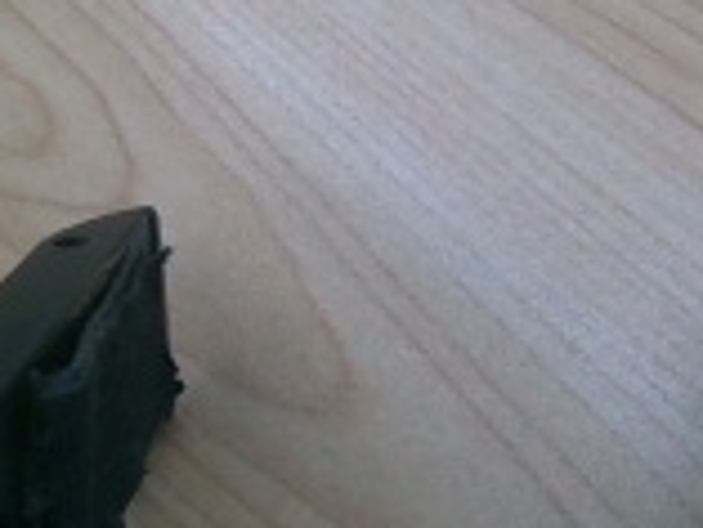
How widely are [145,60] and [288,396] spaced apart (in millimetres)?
50

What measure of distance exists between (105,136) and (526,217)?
53mm

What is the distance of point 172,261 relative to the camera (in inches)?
4.58

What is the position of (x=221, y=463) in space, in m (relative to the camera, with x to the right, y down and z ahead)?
(-0.014, 0.021, 0.105)

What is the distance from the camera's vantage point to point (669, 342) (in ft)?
0.356

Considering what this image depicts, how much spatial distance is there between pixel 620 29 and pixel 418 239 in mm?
42

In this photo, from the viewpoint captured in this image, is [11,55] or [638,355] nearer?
[638,355]

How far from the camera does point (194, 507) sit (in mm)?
104

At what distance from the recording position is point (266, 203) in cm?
11.9

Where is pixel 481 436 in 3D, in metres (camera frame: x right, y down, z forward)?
(0.014, 0.018, 0.105)

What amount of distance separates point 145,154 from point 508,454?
0.187 feet

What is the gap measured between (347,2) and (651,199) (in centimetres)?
4.9

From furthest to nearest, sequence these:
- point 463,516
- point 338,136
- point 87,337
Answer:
point 338,136, point 463,516, point 87,337

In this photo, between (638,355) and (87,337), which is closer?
(87,337)

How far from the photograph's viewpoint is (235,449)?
106 millimetres

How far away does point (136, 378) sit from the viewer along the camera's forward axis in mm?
82

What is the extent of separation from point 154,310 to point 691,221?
0.065 meters

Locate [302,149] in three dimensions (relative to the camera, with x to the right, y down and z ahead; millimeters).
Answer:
(-6, -14, 121)

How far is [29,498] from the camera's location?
67 millimetres

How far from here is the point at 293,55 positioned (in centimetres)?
12.8

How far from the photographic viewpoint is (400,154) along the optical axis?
12.1cm

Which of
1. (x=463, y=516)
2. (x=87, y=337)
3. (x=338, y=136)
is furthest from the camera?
(x=338, y=136)

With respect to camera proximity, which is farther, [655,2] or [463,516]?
[655,2]
